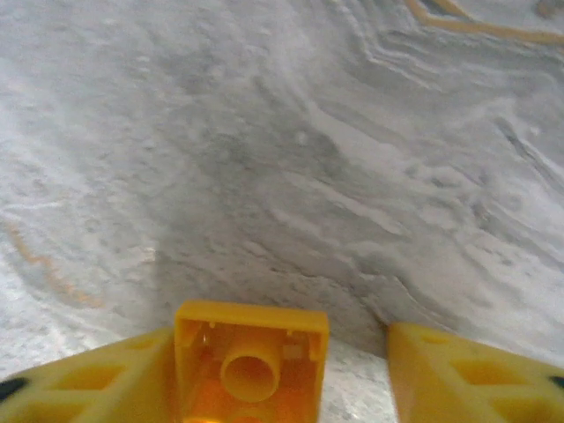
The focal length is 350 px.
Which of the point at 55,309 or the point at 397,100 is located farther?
the point at 55,309

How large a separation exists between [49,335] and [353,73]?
11.1 cm

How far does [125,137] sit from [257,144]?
0.033m

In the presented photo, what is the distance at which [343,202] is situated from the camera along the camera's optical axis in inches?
3.35

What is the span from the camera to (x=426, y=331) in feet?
0.274

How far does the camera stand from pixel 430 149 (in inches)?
3.17

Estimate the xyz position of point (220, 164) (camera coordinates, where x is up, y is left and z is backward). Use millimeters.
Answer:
(12, 15, -85)

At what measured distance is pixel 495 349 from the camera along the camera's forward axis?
0.241 ft

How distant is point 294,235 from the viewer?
8.8 cm

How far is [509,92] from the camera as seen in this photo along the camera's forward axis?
76mm

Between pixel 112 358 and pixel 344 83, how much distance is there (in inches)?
3.09

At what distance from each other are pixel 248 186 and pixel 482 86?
0.058 m

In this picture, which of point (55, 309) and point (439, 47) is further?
point (55, 309)

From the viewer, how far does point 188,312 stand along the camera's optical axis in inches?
3.16

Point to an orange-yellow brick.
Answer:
(252, 361)

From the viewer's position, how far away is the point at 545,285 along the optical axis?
87 millimetres

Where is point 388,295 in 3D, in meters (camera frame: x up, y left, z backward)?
(-0.022, -0.028, -0.091)
